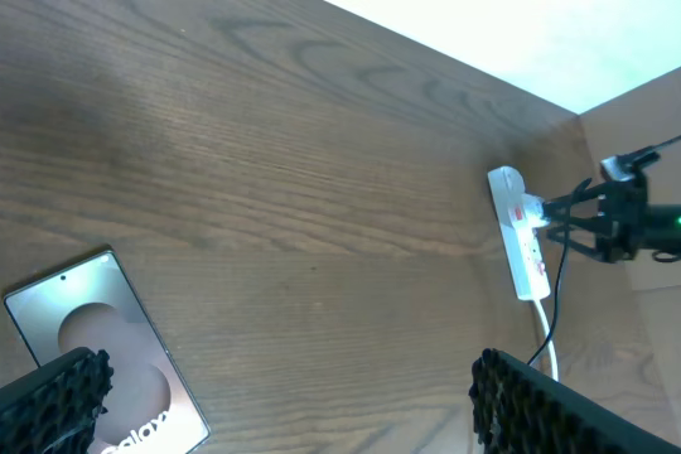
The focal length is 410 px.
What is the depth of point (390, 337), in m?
0.449
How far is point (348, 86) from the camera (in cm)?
53.1
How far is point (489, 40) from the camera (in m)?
0.675
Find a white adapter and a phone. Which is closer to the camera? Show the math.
White adapter: at (520, 208), depth ~ 59.5 cm
Phone: at (75, 308), depth ~ 28.8 cm
Comparison: 28.8 < 59.5
Closer: phone
